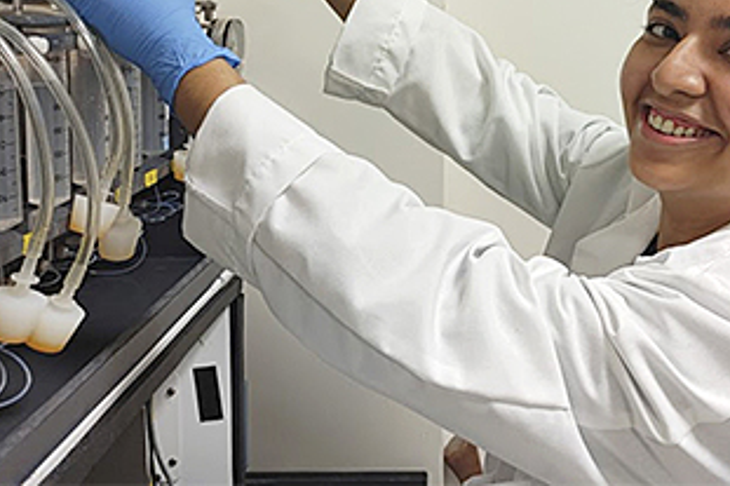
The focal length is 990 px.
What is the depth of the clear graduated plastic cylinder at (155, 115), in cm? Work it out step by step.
Edges: (147, 77), (147, 157)
True size ~ 12.3 cm
Size in pixels = 157 - 77 = 80 px
Depth = focal length * true size / size in pixels = 990 * 12.3 / 80 = 152.2 cm
